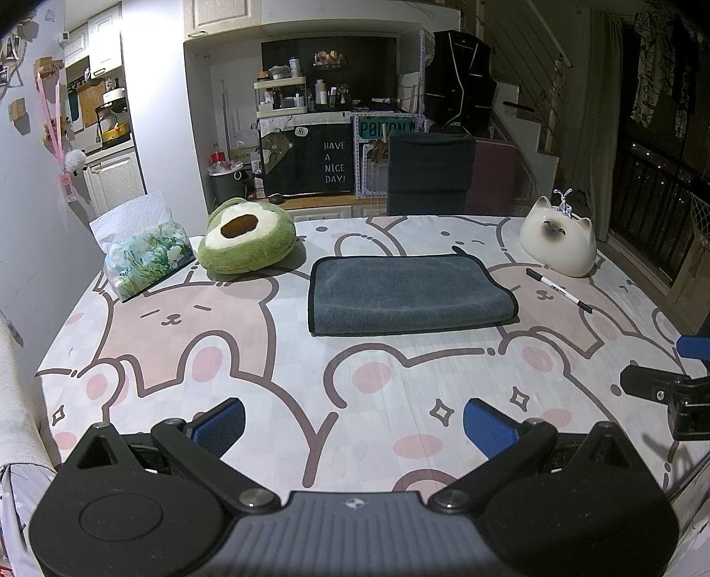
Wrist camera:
From where the picture was taken, the grey towel at column 411, row 294 is about 485 millimeters away.
The z-distance from the camera to the green avocado plush at column 246, row 242 is 492 millimeters.
Between the table at column 187, row 337 and the tissue pack at column 142, row 255, the object deeper in the scene is the tissue pack.
The depth of the black-and-white marker at column 559, row 290 is 505 millimeters.
